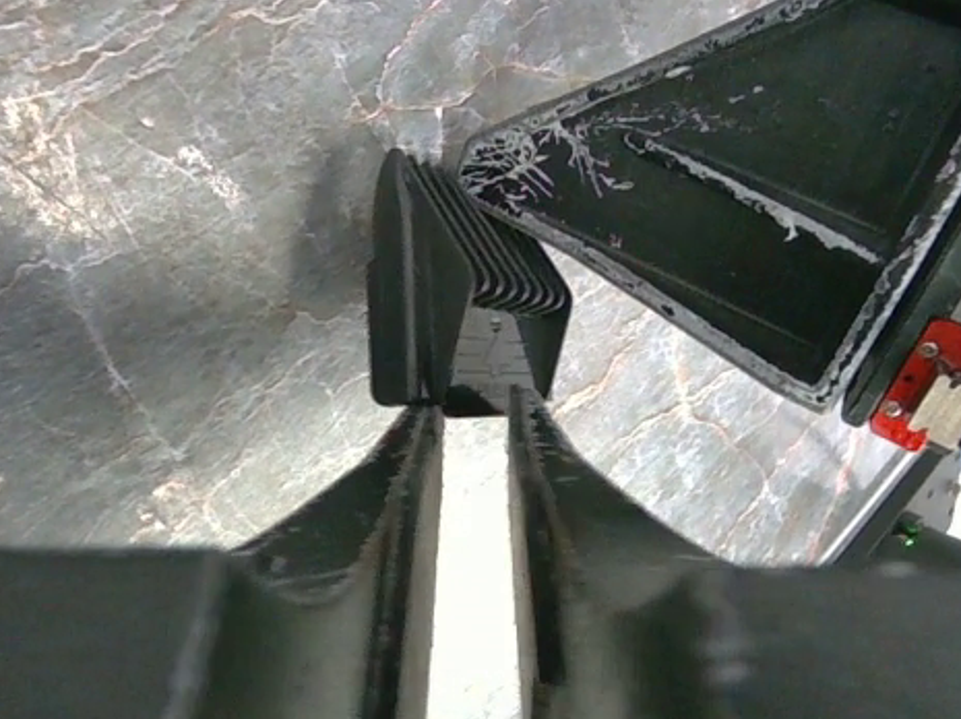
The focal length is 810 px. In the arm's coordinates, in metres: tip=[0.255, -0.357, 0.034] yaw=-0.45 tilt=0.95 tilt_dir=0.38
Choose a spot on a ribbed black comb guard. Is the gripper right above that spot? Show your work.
Ribbed black comb guard: pixel (451, 296)
Going straight down, the gripper lands at: (389, 377)
Error right in the image ≈ -0.008 m (measured parallel to the ground, though from here the point appears right of the landing spot)
Error up in the image ≈ 0.023 m
Image right, in the arm's axes = (cos(yaw), sin(yaw)) = (cos(-0.45), sin(-0.45)) = (0.900, -0.435)
Image up, in the arm's axes = (-sin(yaw), cos(yaw)) = (0.435, 0.900)
Move = error right * image right + error up * image up = -0.008 * (0.900, -0.435) + 0.023 * (0.435, 0.900) = (0.003, 0.024) m
New position = tip + move = (0.255, -0.357) + (0.003, 0.024) = (0.258, -0.333) m
Length of the move = sqrt(0.003^2 + 0.024^2) = 0.024 m
Lined up (within 0.02 m)? 0.024 >= 0.02, so no
